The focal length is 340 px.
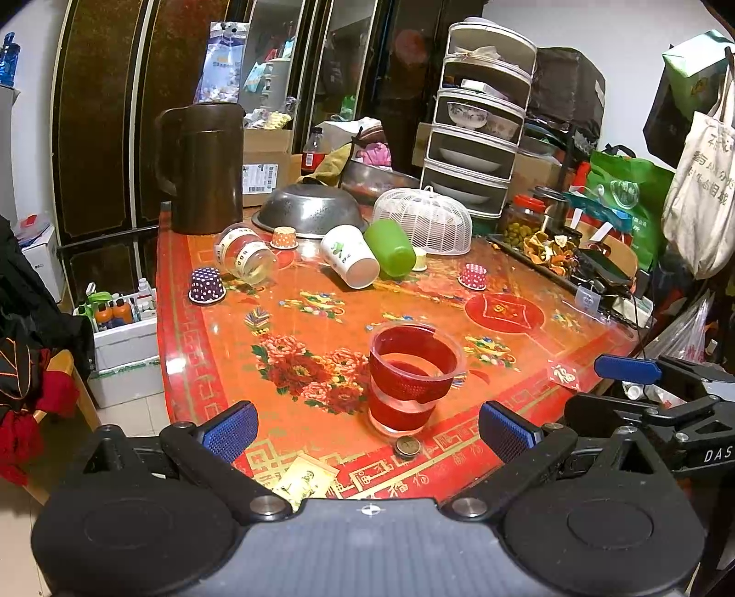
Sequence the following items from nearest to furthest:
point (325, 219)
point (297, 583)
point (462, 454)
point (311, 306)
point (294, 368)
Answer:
1. point (297, 583)
2. point (462, 454)
3. point (294, 368)
4. point (311, 306)
5. point (325, 219)

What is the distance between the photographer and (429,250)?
1.982ft

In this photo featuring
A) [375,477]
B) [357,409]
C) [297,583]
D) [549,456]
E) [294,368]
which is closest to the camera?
[297,583]

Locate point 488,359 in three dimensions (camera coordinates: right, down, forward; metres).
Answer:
(0.137, 0.038, 0.371)

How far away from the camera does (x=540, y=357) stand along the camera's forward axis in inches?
15.49

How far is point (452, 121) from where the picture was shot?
2.185 ft

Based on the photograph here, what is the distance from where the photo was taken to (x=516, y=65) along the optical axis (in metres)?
0.552

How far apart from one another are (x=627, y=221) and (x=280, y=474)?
3.734 ft

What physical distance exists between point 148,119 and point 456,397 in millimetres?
1154

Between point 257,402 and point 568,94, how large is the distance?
127.6 cm

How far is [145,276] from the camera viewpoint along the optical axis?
1.048 m

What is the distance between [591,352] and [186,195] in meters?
0.711

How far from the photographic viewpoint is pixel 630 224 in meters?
0.803

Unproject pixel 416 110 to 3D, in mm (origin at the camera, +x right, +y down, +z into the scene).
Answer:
(223, -982, 1329)

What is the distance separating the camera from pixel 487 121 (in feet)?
2.135

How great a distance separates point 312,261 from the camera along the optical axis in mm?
519

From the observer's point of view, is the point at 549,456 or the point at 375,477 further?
the point at 375,477

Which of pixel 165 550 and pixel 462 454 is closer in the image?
pixel 165 550

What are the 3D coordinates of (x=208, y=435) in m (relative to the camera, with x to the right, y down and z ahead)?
(-0.050, 0.035, 0.095)

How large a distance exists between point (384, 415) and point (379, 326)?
157 millimetres

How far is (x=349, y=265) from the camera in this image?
424mm

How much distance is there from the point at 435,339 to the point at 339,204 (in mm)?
455

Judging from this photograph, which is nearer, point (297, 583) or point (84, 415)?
point (297, 583)
